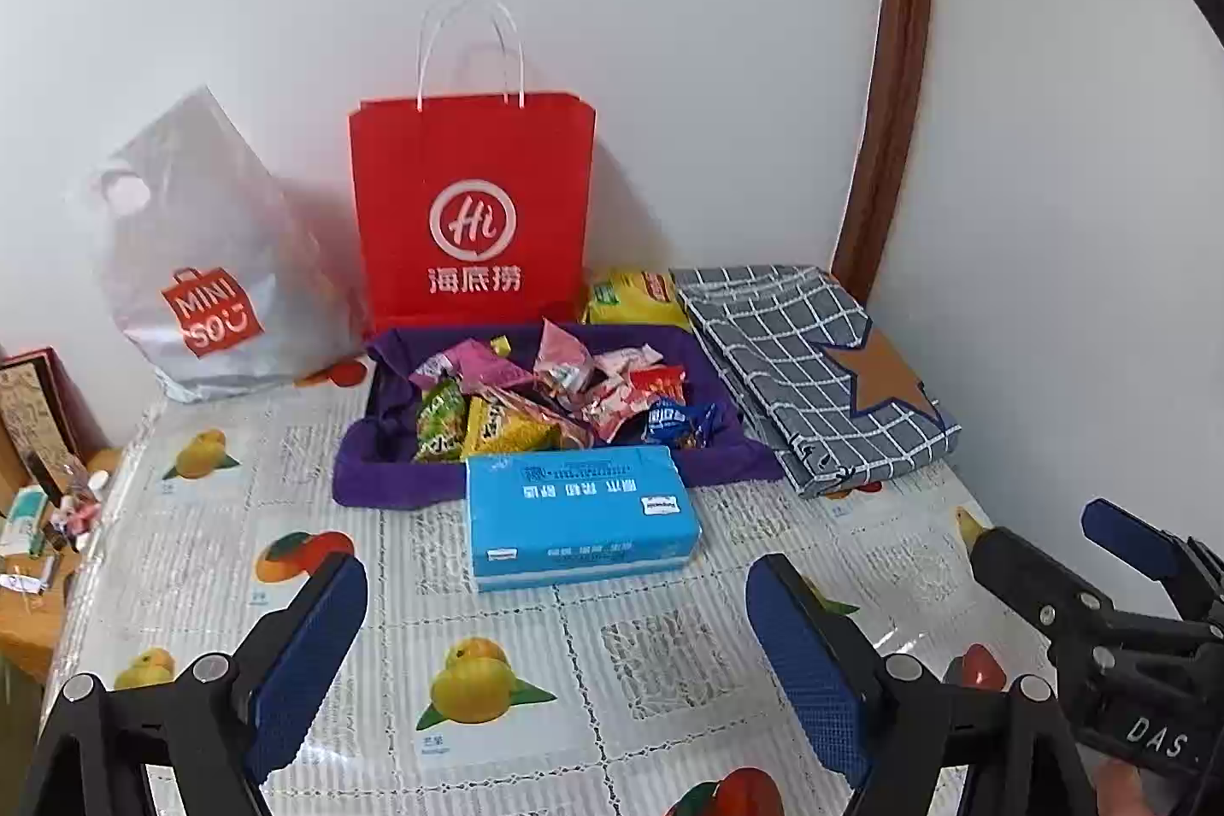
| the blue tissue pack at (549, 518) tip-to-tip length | 0.153 m |
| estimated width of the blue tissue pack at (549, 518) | 0.093 m |
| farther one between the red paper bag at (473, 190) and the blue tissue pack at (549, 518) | the red paper bag |
